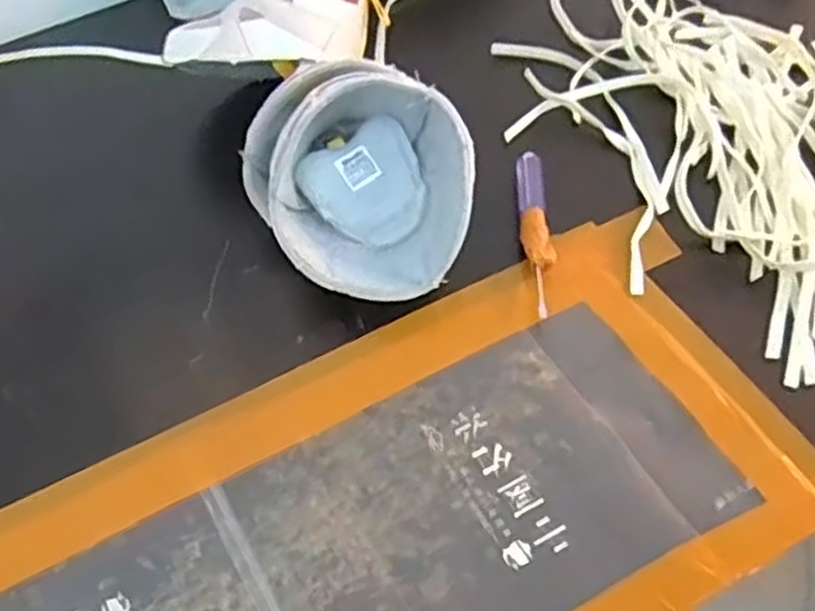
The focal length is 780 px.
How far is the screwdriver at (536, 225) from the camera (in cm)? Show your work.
Opposite edges: (522, 153), (547, 316)
Real span across the view ≈ 9.6 cm
Apparent span = √((547 - 522)² + (316 - 153)²) = 165 px
Depth = focal length × real span / apparent span = 780 × 9.6 / 165 = 45.4 cm
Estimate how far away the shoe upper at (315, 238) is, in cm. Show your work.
Opposite edges: (358, 59), (359, 299)
Real span across the view ≈ 13.4 cm
Apparent span = √((359 - 358)² + (299 - 59)²) = 240 px
Depth = focal length × real span / apparent span = 780 × 13.4 / 240 = 43.5 cm
